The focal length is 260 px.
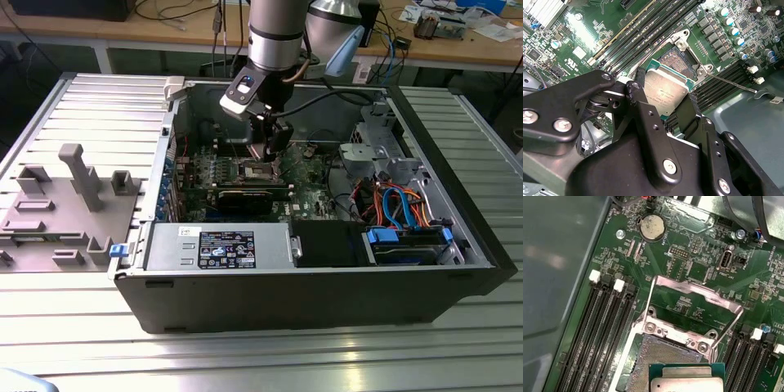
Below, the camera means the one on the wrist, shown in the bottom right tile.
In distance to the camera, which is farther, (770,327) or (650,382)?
(770,327)

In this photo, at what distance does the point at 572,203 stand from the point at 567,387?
0.149 metres

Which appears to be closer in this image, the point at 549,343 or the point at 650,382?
the point at 650,382

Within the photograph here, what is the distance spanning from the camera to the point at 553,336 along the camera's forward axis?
21.3 cm

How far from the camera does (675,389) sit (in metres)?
0.143

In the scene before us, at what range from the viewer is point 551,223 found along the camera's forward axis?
15.3 cm

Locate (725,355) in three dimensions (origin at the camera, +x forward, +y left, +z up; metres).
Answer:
(0.214, -0.061, -0.051)

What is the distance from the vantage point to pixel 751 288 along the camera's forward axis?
0.710 feet

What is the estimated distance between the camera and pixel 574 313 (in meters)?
0.226

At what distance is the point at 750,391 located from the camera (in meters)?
0.210

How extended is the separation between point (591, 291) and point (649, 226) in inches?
2.84

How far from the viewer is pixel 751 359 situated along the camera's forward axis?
211 mm

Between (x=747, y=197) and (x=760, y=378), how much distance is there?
0.159 meters

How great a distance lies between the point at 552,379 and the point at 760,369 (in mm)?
176

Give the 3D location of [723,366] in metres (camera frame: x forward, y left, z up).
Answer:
(0.150, -0.042, -0.043)

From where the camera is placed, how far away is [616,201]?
8.25 inches

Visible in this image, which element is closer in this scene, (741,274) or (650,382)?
(650,382)

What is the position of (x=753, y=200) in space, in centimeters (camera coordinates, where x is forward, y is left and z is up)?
(16.5, -6.4, 6.0)

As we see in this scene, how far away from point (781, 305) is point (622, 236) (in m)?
0.147

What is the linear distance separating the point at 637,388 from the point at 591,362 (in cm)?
4.5

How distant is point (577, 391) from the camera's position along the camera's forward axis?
226 mm
